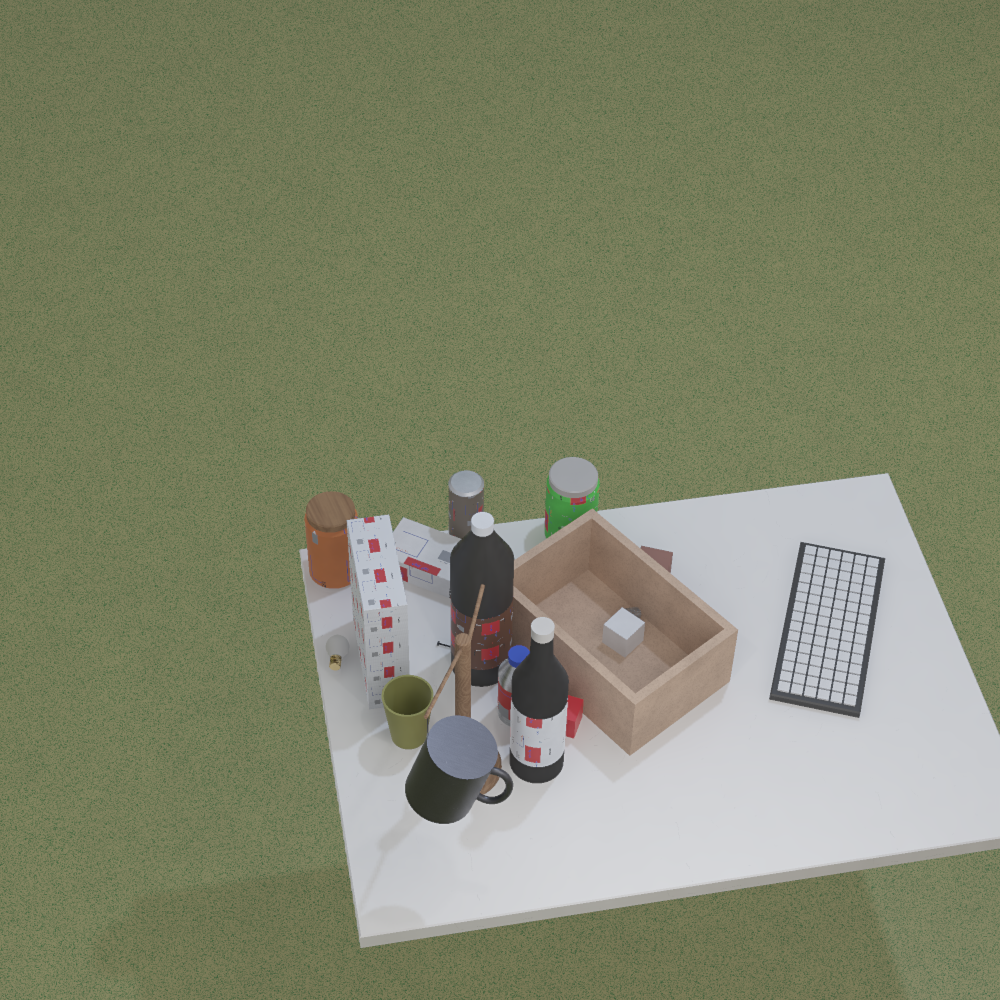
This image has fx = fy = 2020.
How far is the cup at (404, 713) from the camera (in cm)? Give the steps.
Real size: about 10.3 cm
Opposite edges: (398, 746), (411, 675)
Apparent size = sqrt((411 - 398)^2 + (746 - 675)^2) = 72 px
Depth = focal length * real size / apparent size = 2020 * 10.3 / 72 = 289.0 cm
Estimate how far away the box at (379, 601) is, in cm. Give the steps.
Real size: about 23.4 cm
Opposite edges: (372, 517), (386, 683)
Apparent size = sqrt((386 - 372)^2 + (683 - 517)^2) = 167 px
Depth = focal length * real size / apparent size = 2020 * 23.4 / 167 = 283.0 cm
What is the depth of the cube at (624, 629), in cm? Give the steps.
Real size: about 5.5 cm
Opposite edges: (612, 648), (634, 616)
Apparent size = sqrt((634 - 612)^2 + (648 - 616)^2) = 39 px
Depth = focal length * real size / apparent size = 2020 * 5.5 / 39 = 284.9 cm
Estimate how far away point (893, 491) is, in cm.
317.4
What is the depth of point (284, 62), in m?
5.229
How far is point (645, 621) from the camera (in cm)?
298.8
